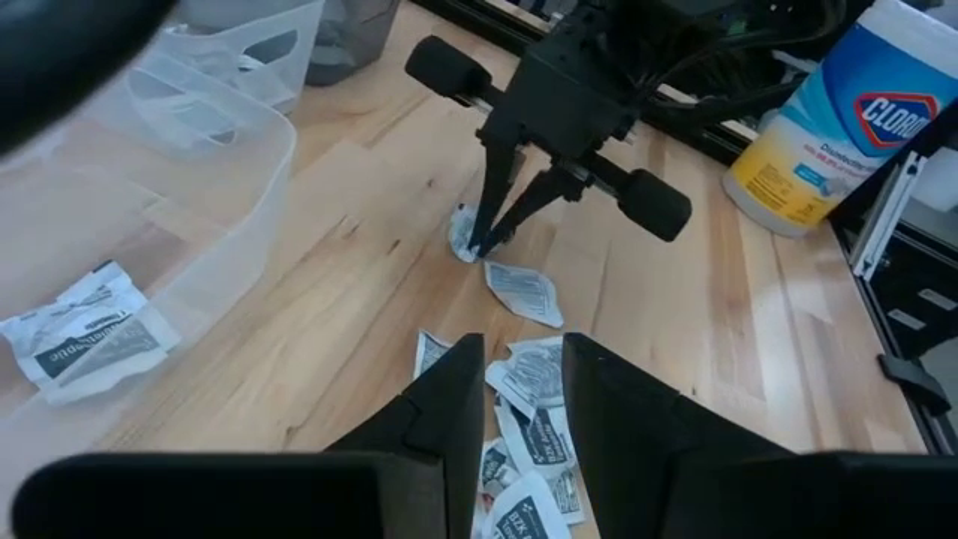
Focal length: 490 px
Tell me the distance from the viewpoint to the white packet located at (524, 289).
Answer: Approx. 31.3 cm
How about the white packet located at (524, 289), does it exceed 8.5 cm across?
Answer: Nope
